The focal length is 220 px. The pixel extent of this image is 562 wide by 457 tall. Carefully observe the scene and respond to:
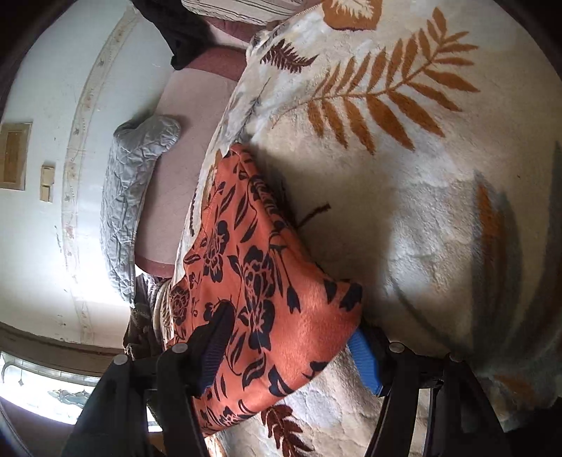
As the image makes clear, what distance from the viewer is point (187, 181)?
1.860 feet

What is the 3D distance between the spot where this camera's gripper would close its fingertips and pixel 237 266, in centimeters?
7.9

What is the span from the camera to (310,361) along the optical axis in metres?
0.087

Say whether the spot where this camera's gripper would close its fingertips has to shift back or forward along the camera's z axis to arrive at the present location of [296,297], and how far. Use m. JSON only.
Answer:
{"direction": "back", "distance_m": 0.037}

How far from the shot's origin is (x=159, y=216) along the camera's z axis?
1.919ft

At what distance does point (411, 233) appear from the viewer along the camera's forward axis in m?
0.086

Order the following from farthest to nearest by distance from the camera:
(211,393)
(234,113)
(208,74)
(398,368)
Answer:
1. (208,74)
2. (234,113)
3. (211,393)
4. (398,368)

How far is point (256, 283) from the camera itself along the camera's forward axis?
0.130m

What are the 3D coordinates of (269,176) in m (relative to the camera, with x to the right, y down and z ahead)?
(-0.014, -0.067, 0.196)

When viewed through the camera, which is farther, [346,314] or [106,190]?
[106,190]

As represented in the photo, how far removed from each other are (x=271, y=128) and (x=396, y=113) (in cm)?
12.4

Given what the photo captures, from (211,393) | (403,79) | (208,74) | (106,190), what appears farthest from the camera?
(106,190)

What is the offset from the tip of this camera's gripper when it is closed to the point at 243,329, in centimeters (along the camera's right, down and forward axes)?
(-3.4, 2.9, 3.4)

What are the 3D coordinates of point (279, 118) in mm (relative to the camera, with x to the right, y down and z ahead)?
(-5, -120, 175)

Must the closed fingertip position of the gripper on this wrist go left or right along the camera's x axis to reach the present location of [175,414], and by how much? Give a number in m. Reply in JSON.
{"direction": "left", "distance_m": 0.032}

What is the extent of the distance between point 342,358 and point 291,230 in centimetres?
8.0

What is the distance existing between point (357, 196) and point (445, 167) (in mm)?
53

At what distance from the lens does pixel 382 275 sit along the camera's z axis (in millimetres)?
96

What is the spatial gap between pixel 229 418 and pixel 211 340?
15.5 cm

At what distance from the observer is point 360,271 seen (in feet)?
0.354

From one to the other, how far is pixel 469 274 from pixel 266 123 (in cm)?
21.0

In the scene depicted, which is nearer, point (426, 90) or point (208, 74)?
point (426, 90)

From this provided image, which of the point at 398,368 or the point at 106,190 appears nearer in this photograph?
the point at 398,368

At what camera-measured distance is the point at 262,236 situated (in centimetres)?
13.2

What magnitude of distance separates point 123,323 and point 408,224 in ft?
5.152

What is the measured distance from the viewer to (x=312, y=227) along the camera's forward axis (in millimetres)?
143

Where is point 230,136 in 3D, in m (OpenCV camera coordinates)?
(-0.098, -0.199, 0.340)
